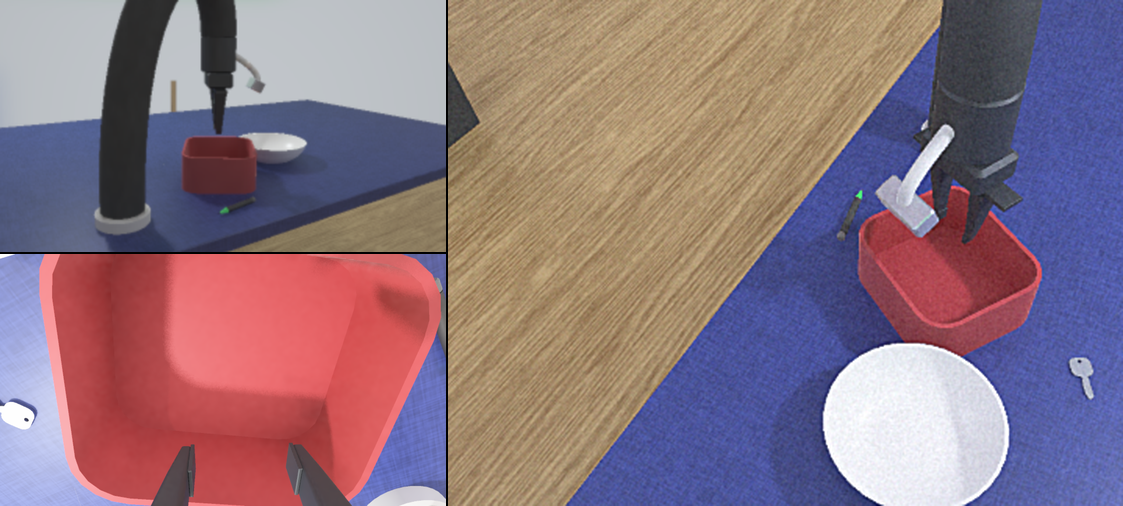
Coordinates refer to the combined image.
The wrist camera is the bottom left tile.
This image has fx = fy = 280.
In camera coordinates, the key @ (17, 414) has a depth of 21.9 cm.
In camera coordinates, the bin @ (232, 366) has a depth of 20.6 cm.
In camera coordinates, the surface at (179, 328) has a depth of 19.2 cm.
